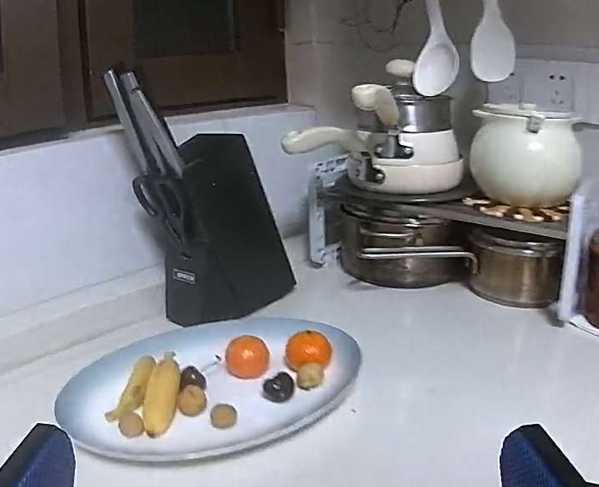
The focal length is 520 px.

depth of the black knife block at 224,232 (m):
0.613
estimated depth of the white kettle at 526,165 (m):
0.607
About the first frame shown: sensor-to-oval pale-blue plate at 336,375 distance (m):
0.510
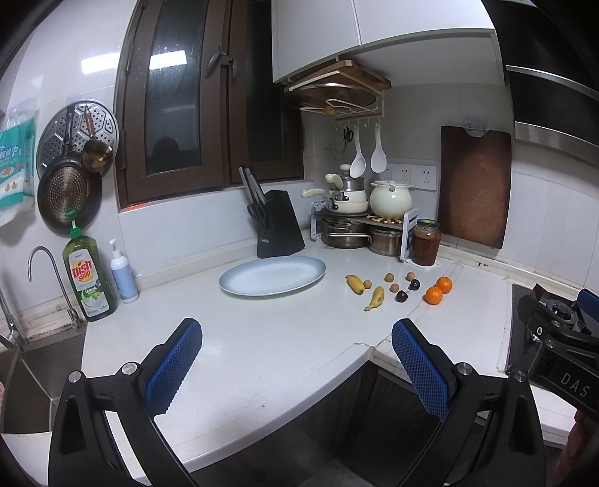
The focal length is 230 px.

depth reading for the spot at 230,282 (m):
0.634
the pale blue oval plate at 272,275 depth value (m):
0.678
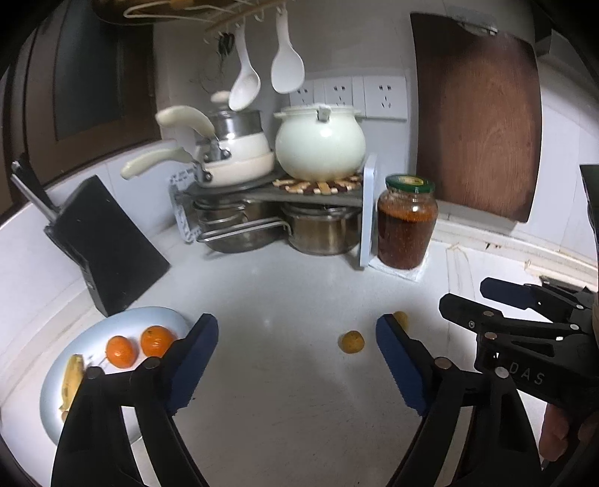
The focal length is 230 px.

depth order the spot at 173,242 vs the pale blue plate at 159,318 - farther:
spot at 173,242
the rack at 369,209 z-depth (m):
0.302
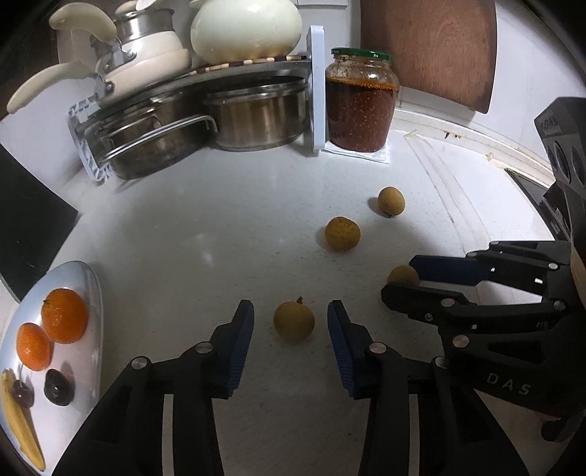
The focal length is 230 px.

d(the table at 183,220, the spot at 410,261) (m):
0.207
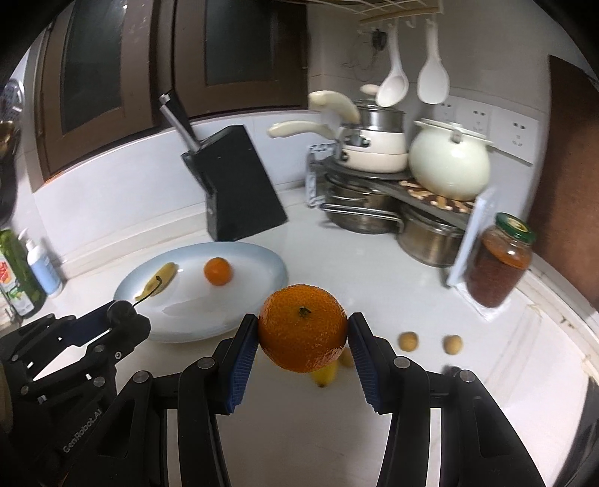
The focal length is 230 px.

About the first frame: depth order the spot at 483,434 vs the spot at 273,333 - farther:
spot at 273,333
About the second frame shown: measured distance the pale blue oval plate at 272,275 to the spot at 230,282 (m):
0.125
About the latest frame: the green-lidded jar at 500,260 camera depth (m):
0.252
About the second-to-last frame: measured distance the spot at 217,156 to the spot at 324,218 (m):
0.204
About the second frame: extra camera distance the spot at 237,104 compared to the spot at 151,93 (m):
0.224
